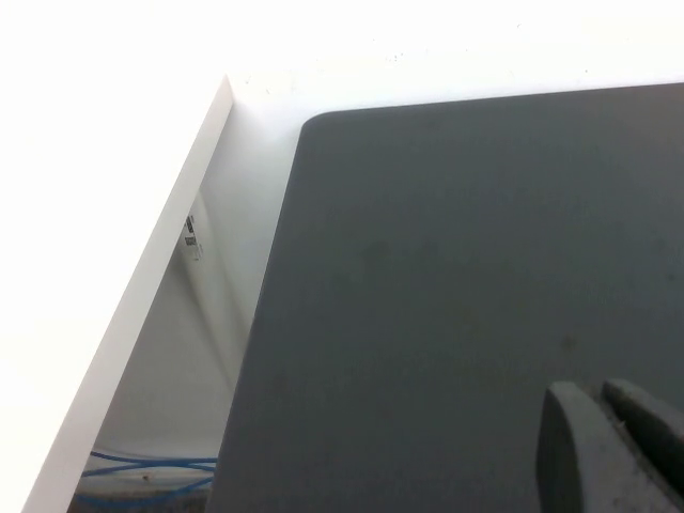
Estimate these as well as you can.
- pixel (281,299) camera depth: 45.4 centimeters
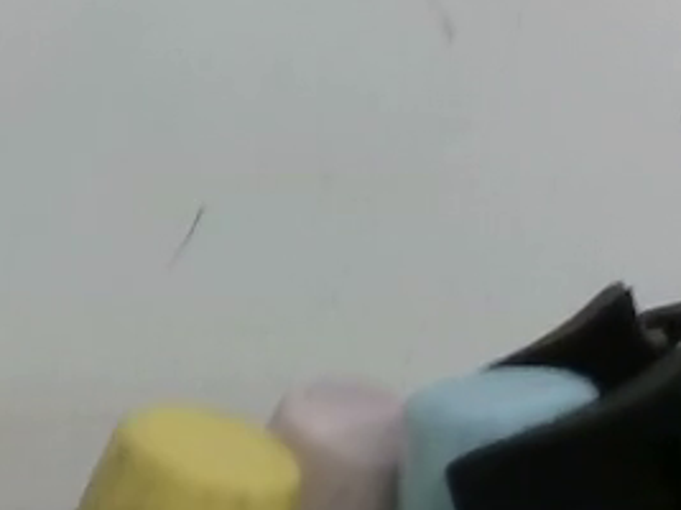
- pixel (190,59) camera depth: 64.7 centimeters
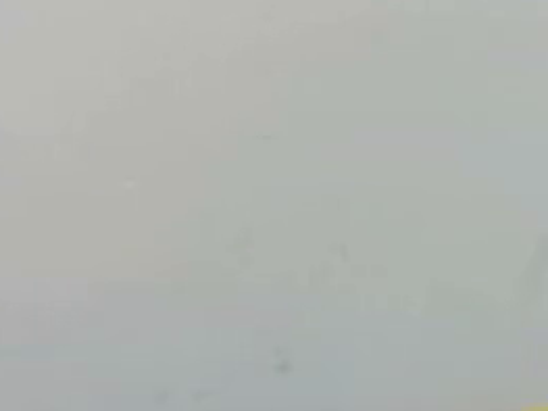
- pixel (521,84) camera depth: 64.2 centimeters
